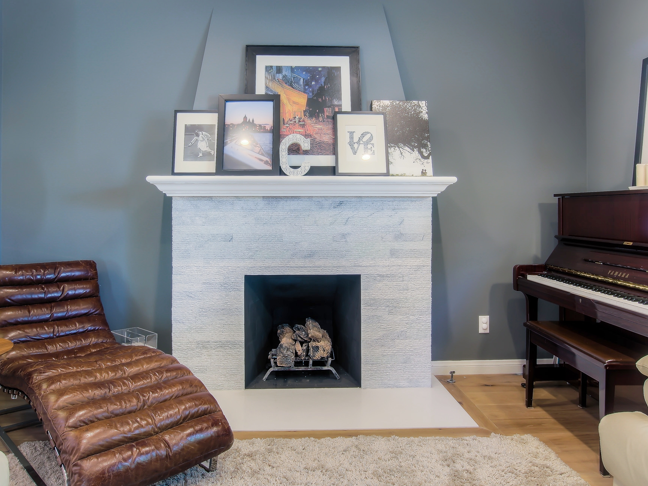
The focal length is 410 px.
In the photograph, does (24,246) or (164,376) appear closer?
(164,376)

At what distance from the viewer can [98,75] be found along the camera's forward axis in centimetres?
259

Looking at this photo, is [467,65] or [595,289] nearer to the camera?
[595,289]

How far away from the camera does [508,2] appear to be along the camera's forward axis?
9.15 ft

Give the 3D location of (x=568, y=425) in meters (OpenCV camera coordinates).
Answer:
(1.22, 0.92, 2.11)

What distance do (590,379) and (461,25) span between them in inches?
94.6

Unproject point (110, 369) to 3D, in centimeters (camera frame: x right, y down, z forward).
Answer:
(-92, 54, 170)

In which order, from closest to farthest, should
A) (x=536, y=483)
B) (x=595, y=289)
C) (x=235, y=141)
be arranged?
1. (x=536, y=483)
2. (x=595, y=289)
3. (x=235, y=141)

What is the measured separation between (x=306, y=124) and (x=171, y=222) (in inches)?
42.4

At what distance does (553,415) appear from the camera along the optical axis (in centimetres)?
222

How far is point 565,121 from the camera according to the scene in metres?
2.85

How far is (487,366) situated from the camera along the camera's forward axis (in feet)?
9.31

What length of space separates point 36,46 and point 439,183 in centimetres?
268

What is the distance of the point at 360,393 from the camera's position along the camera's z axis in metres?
2.42

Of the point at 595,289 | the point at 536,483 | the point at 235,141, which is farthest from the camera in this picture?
the point at 235,141

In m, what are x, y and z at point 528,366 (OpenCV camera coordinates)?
(1.12, 0.68, 2.31)

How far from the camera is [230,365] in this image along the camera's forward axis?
241 cm

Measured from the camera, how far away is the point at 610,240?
7.15ft

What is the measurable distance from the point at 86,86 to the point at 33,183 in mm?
719

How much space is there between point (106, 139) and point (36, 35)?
0.79 meters

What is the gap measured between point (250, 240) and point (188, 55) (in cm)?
131

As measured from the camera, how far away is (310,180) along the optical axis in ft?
7.55
